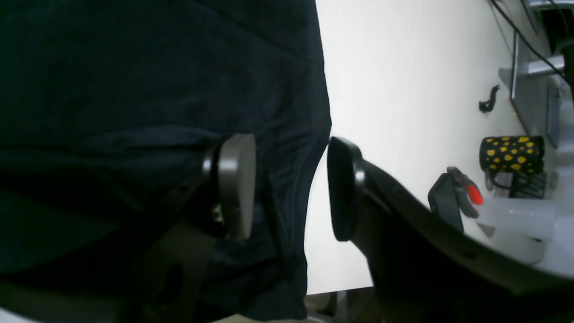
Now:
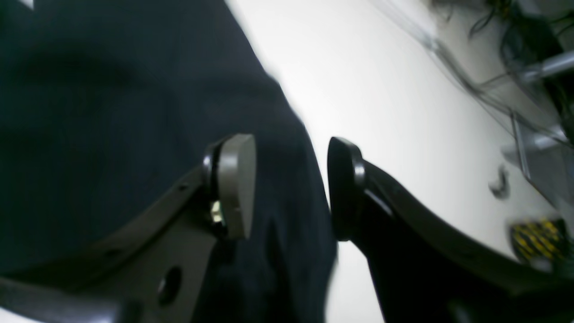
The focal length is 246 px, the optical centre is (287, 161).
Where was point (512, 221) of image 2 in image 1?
[488, 134]
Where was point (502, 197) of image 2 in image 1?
[486, 111]
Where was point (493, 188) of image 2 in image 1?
[481, 102]
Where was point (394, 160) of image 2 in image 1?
[399, 53]
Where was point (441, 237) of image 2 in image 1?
on the gripper
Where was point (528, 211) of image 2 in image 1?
[503, 131]
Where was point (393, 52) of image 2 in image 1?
out of view
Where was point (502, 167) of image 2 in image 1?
[494, 84]
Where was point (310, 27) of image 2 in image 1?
out of view
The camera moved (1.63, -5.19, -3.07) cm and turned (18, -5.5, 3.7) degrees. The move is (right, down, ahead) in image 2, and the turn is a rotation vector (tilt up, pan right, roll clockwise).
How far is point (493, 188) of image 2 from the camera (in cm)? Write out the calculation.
Match in image 1: (481, 102)
Lens distortion: small
With the camera's turn undone = (481, 102) rotated by (-18, 5.5, -3.7) degrees = (513, 165)
Shift in y = 165 - 188 = -23 px
Pixels from centre = 165 - 161 = 4 px
Depth = (focal length · move down - pixels from centre · move ahead) / shift = (246 · (-5.19) - 4 · (-3.07)) / (-23) = (-1276.74 - (-12.28)) / (-23) = -1264.46 / (-23) = 55.0 cm
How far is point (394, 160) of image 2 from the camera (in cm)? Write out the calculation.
Match in image 1: (399, 53)
Lens distortion: small
With the camera's turn undone = (399, 53) rotated by (-18, 5.5, -3.7) degrees = (413, 126)
Shift in y = 126 - 160 = -34 px
Pixels from centre = 126 - 161 = -35 px
Depth = (focal length · move down - pixels from centre · move ahead) / shift = (246 · (-5.19) - (-35) · (-3.07)) / (-34) = (-1276.74 - 107.45) / (-34) = -1384.19 / (-34) = 40.7 cm
